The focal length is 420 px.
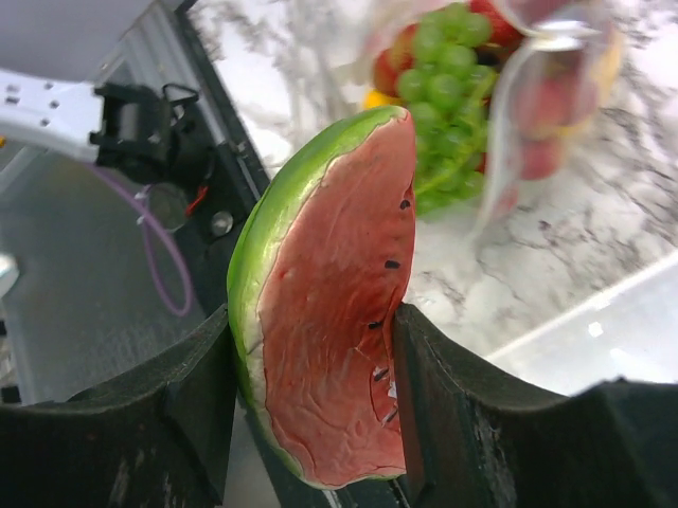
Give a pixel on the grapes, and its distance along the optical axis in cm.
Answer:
(450, 78), 23.5 cm

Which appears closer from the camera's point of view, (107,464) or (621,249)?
(107,464)

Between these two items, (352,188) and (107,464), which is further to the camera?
(352,188)

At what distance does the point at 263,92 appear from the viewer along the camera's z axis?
50.6cm

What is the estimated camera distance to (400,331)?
124 millimetres

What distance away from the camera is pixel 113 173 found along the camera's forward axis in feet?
1.98

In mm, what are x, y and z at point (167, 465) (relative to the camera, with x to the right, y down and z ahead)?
(-30, 36, 70)

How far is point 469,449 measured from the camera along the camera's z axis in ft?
0.21

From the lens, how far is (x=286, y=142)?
0.48 meters

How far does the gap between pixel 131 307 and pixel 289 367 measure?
51.9 cm

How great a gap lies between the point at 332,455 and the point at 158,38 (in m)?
0.66

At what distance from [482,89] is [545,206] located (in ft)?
0.53

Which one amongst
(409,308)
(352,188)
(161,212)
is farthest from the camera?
(161,212)

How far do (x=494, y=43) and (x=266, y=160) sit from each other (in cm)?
30.1

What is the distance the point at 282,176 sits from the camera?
0.354 feet

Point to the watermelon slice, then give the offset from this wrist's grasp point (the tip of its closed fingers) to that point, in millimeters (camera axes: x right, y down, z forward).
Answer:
(328,328), offset (2, 1, -30)

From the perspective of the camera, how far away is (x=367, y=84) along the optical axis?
44.5 cm

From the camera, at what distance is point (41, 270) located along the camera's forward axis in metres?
0.66

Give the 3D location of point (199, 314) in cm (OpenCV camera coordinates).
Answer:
(-17.3, 7.0, 50.4)
